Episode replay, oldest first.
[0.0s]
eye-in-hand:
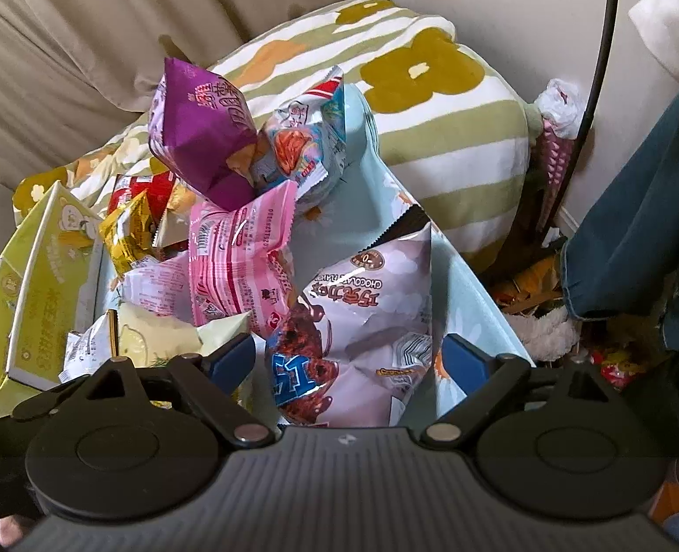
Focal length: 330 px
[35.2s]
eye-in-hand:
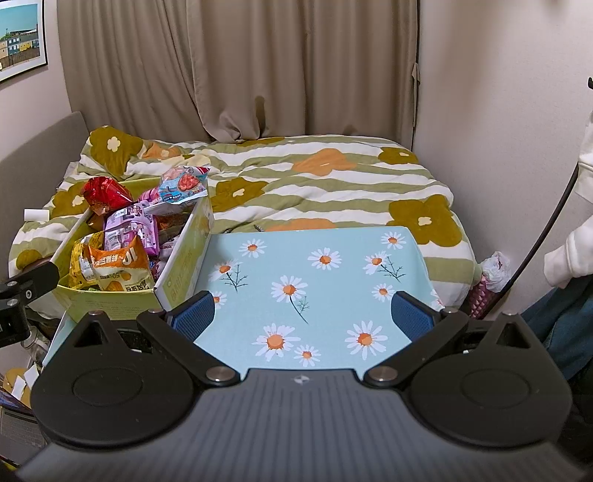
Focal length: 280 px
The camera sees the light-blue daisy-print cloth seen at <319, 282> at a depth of 47.4 cm.
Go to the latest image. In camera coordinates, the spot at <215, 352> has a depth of 36.6 cm.
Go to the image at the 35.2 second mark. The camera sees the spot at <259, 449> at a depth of 3.6 cm.
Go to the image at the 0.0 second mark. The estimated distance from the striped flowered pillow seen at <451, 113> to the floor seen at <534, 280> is 51.7 cm.
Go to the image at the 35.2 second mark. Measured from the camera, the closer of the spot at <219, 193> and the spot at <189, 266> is the spot at <189, 266>.
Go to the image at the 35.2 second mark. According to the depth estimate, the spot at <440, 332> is 7.3 cm from the camera.
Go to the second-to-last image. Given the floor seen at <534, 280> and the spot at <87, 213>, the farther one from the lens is the floor seen at <534, 280>.
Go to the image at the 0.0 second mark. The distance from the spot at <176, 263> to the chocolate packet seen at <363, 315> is 20.6 cm.
